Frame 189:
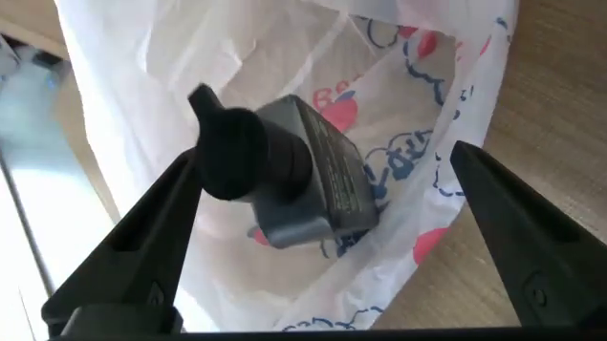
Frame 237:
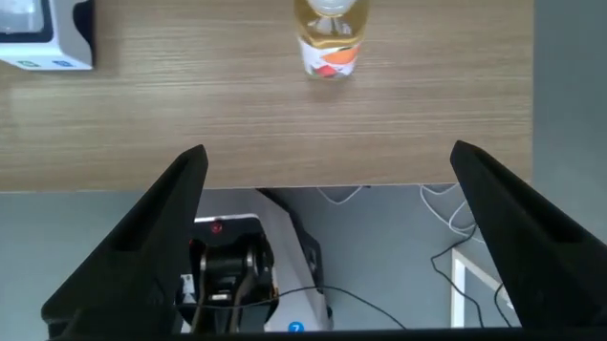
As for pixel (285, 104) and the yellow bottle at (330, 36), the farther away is pixel (285, 104).
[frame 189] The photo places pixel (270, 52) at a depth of 26.0 cm.
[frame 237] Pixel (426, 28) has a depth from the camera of 37.6 cm.
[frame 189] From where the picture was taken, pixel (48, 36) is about 40.8 cm away.
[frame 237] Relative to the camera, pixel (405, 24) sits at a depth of 37.6 cm.
